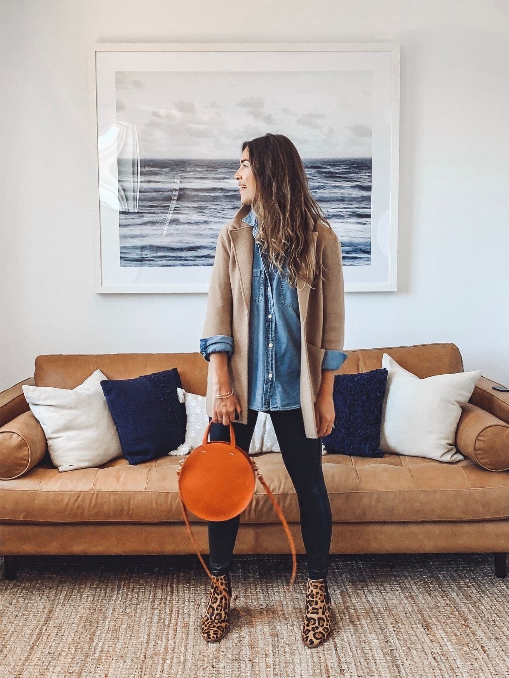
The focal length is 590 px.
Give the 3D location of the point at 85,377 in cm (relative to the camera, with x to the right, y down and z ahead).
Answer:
(-72, 17, 253)

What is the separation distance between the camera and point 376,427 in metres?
2.31

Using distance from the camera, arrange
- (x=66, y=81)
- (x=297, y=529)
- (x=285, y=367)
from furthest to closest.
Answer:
(x=66, y=81), (x=297, y=529), (x=285, y=367)

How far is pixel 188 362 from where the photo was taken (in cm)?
259

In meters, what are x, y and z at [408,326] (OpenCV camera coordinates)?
(0.75, -0.06, 2.89)

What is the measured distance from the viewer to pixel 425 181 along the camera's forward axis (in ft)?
9.21

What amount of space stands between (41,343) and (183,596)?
146cm

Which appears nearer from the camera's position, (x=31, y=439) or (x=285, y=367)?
(x=285, y=367)

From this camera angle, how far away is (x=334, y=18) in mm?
2707

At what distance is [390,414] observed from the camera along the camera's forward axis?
7.63ft

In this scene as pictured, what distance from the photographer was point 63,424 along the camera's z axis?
2172mm

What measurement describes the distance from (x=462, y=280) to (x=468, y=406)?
2.60 feet

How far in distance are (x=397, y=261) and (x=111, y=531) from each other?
5.81 feet

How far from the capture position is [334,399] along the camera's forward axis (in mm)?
2365

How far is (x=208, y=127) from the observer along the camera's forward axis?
2.73 m

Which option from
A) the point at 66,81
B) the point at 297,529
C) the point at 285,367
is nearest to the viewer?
the point at 285,367

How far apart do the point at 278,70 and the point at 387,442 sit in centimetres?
173

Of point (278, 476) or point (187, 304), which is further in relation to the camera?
point (187, 304)

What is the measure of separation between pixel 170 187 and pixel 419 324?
4.48 feet

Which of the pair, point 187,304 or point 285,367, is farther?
point 187,304

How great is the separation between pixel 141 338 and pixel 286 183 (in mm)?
1454

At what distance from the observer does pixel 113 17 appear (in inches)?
106

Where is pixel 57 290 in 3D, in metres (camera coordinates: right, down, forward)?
(-0.95, -0.23, 2.83)
